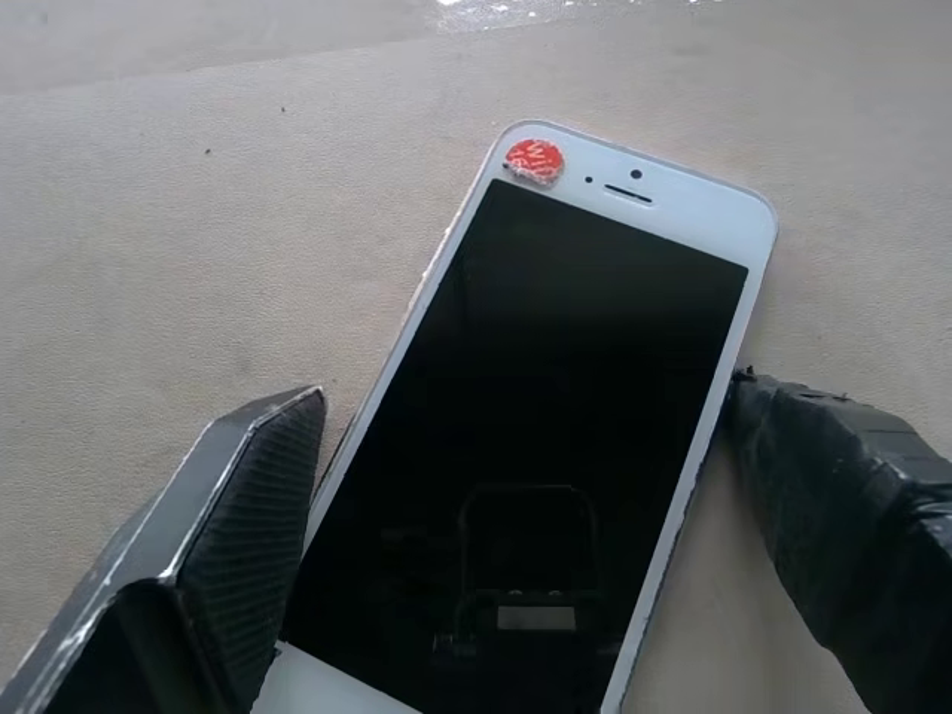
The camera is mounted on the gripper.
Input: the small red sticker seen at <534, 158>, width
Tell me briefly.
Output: The small red sticker seen at <534, 158>: about 1.1 cm.
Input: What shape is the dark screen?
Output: The dark screen is a rectangle.
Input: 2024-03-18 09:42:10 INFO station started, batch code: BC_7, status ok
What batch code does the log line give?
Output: The batch code in the log line is BC_7.
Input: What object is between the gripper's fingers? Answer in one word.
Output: Phone
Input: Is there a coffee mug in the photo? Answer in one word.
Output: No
